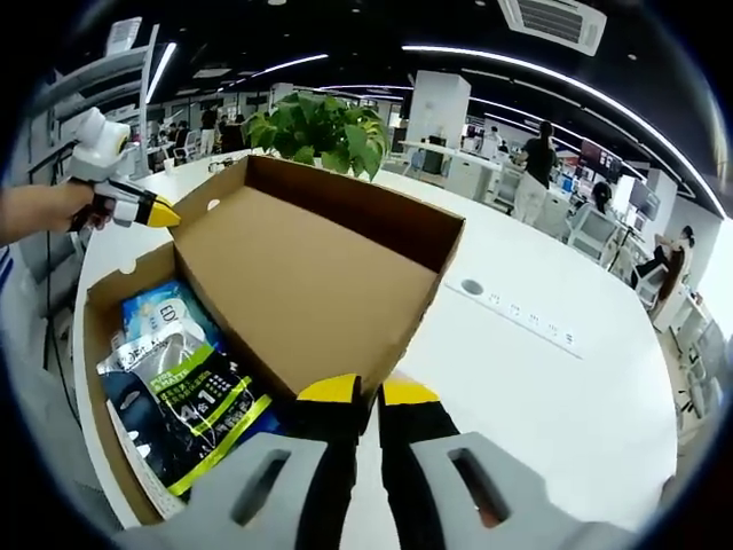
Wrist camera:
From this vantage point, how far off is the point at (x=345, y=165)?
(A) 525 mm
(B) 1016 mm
A

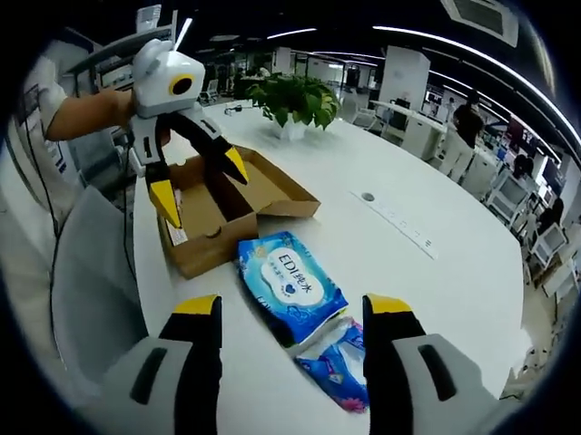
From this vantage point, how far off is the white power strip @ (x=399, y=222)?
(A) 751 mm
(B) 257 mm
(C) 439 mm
C

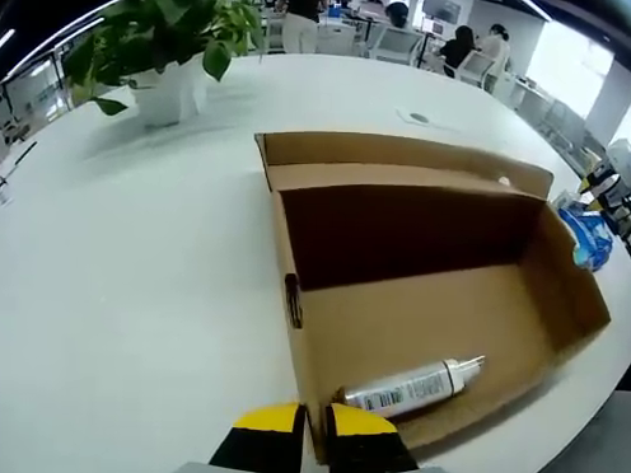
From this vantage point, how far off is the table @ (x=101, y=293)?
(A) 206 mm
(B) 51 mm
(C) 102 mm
A

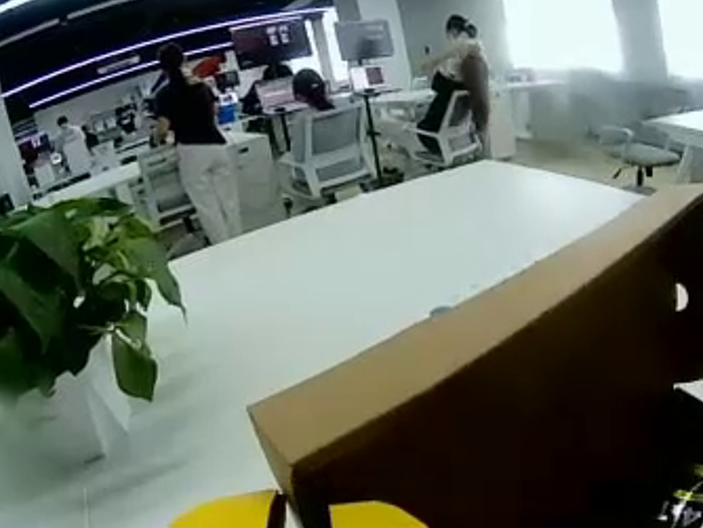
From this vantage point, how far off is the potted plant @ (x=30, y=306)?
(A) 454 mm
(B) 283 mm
B

